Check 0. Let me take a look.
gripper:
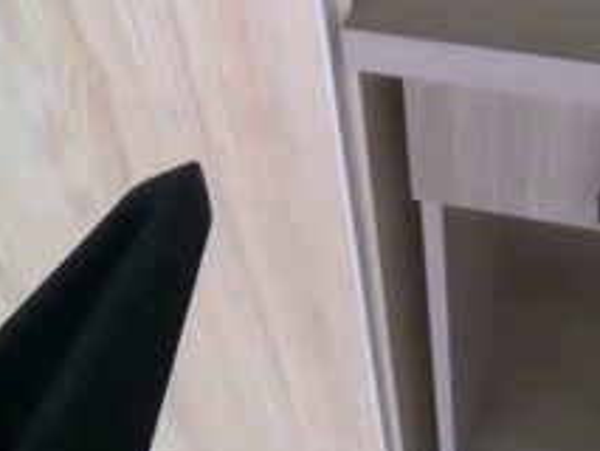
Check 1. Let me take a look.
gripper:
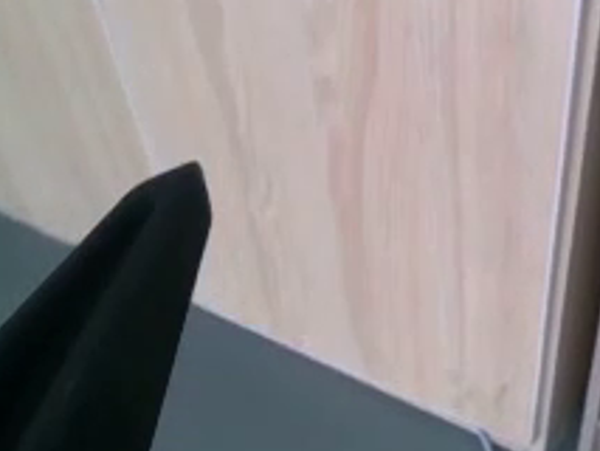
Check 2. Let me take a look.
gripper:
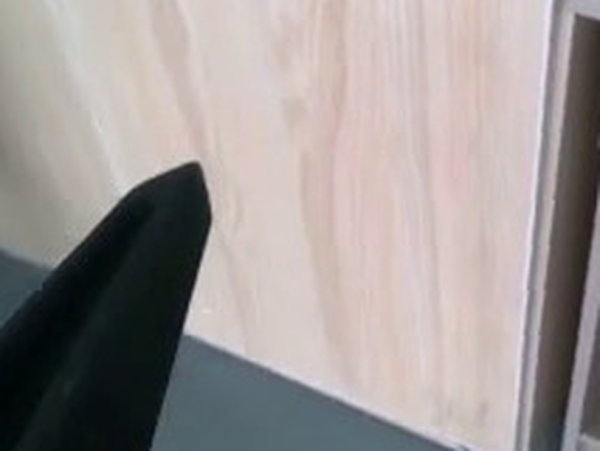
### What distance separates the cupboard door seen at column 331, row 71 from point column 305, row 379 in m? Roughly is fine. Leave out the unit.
0.50

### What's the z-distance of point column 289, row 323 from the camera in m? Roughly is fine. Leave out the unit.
1.04

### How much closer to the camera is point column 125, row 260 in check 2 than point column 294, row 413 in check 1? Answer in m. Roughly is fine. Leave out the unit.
1.08

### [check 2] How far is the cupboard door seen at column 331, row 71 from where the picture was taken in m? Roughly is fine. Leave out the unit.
0.71

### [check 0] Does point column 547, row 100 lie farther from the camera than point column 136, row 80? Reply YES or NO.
NO

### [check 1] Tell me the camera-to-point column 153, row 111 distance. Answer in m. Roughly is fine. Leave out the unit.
0.95

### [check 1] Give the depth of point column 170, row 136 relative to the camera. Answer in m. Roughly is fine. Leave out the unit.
0.97

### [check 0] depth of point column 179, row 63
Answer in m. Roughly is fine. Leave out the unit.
0.58

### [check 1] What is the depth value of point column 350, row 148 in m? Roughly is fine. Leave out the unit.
0.81

